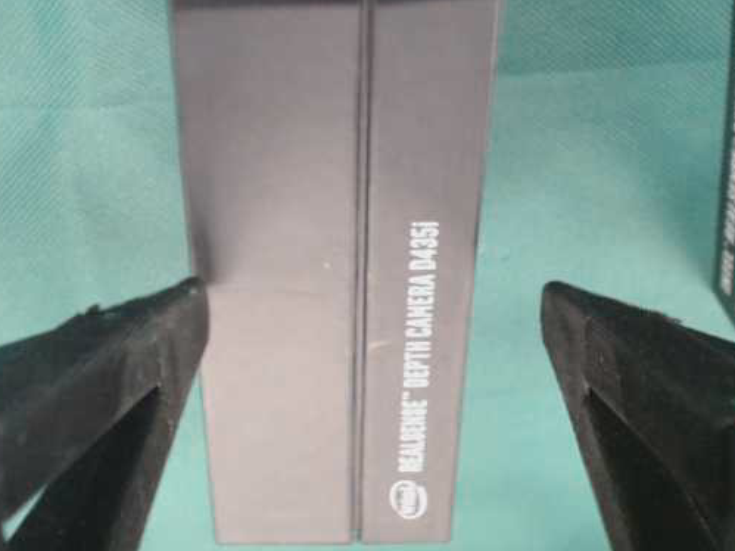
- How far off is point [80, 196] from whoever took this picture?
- Approximately 25.5 centimeters
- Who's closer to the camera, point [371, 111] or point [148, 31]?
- Point [371, 111]
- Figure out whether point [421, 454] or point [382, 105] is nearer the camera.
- Point [382, 105]
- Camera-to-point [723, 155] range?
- Approximately 26.1 centimeters
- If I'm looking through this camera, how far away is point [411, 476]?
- Approximately 19.9 centimeters
